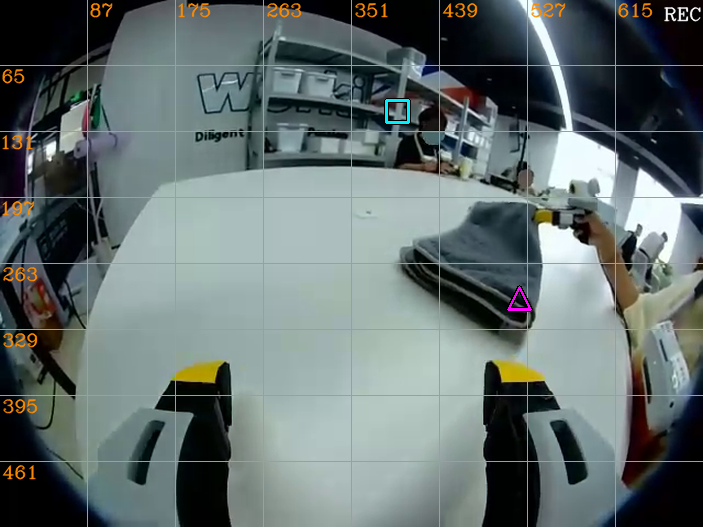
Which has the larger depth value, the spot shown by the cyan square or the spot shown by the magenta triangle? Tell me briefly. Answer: The spot shown by the cyan square is further away.
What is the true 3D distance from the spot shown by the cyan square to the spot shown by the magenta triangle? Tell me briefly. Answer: About 272.1 cm apart.
